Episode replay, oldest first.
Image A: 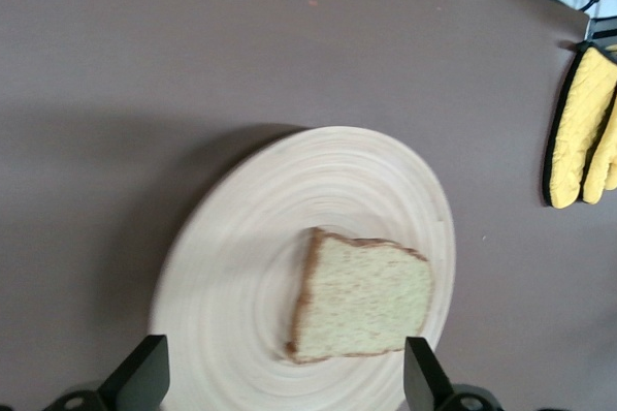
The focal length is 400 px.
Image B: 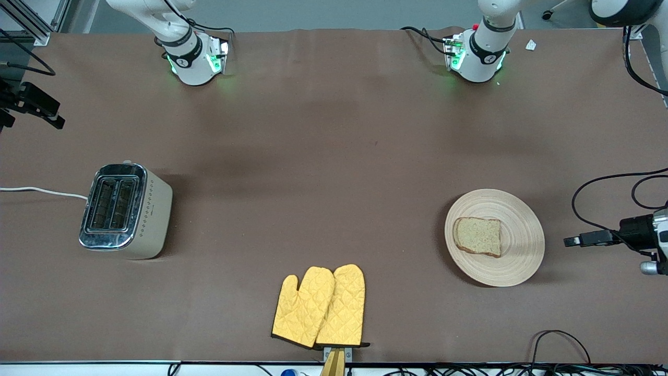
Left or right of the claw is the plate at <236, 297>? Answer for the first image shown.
Left, that's it.
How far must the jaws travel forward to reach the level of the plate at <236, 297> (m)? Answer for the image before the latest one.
Roughly 0.147 m.
